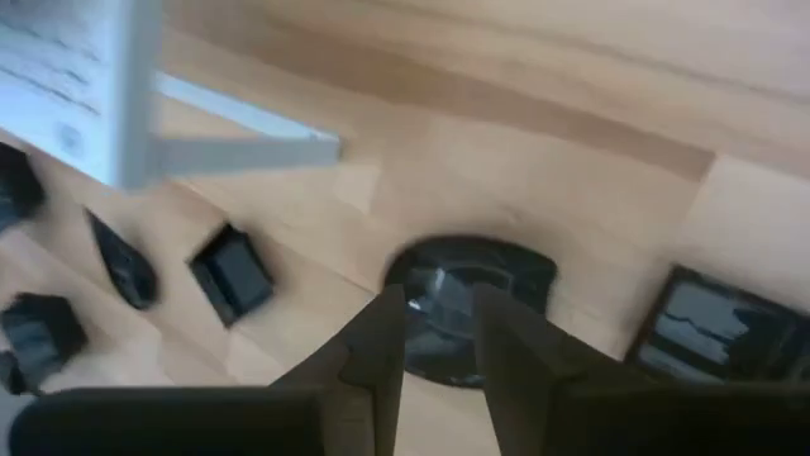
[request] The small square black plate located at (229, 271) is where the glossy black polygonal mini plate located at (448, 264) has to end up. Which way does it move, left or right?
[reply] Left
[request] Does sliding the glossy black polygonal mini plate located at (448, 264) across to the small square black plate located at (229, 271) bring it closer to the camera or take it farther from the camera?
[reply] Farther
